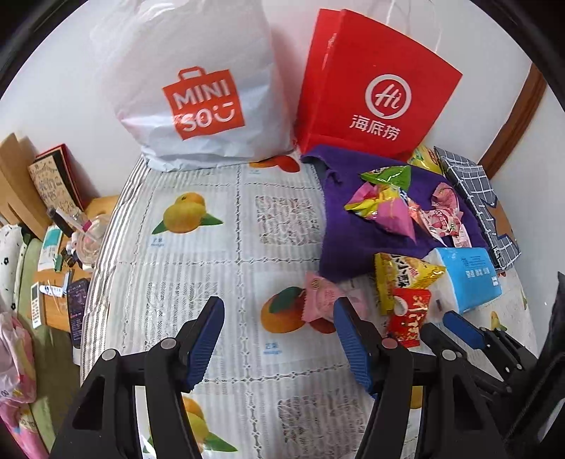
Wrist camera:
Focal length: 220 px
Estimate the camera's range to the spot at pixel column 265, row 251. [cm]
23.8 cm.
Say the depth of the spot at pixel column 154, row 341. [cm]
The camera is 16.5 cm from the spot at pixel column 154, row 341.
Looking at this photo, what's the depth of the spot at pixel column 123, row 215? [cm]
23.4 cm.
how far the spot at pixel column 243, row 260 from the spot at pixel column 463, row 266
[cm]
27.1 cm
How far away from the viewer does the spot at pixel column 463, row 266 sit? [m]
Looks like 0.197 m.
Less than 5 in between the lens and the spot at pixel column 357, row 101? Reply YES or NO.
NO.
